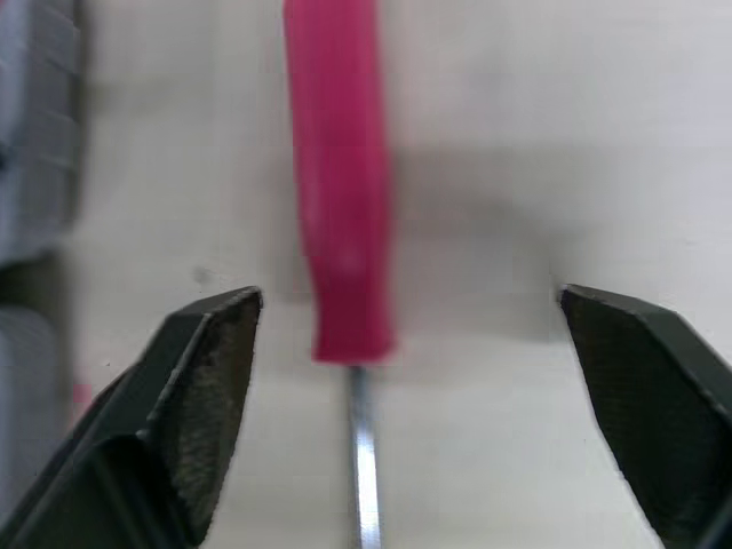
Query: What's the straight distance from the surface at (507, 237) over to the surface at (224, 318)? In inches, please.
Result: I'd say 2.6 inches.
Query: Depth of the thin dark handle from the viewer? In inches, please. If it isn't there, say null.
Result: null
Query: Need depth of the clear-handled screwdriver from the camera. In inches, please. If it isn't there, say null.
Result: null
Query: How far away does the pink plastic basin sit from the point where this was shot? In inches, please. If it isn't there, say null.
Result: null
